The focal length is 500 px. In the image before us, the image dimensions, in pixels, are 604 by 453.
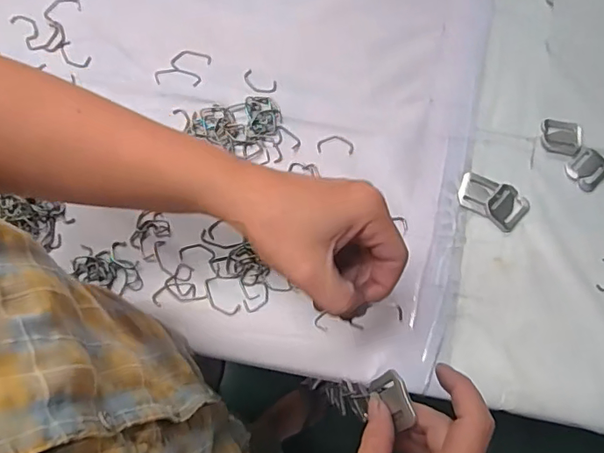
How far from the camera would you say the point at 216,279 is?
0.454 metres

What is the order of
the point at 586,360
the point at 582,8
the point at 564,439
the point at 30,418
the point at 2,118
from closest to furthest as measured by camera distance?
the point at 30,418
the point at 2,118
the point at 586,360
the point at 582,8
the point at 564,439

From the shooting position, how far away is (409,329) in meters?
0.436

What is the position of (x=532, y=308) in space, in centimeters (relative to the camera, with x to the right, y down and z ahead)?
(20.7, 7.4, 43.4)

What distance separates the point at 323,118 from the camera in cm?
49.2

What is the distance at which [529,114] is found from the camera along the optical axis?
1.614 ft

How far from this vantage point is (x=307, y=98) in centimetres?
50.5

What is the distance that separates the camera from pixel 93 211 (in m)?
0.486

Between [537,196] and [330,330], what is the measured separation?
235mm

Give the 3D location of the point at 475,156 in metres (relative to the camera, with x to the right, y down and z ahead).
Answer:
(0.169, -0.068, 0.481)

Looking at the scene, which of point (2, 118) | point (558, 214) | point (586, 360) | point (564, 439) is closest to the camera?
point (2, 118)

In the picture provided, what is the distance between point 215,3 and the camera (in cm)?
54.8

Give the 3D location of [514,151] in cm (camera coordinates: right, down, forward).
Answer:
(20.7, -7.3, 48.1)

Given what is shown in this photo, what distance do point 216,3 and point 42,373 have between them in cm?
44.2

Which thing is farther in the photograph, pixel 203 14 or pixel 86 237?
pixel 203 14

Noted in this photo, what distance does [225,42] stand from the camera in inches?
20.86

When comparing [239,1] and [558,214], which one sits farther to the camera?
[239,1]

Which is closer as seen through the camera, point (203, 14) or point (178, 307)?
point (178, 307)

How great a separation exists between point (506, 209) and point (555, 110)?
0.120 m

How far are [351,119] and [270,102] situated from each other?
0.266 ft

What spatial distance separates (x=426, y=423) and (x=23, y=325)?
210 mm

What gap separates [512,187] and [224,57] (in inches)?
12.32

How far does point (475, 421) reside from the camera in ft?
0.792
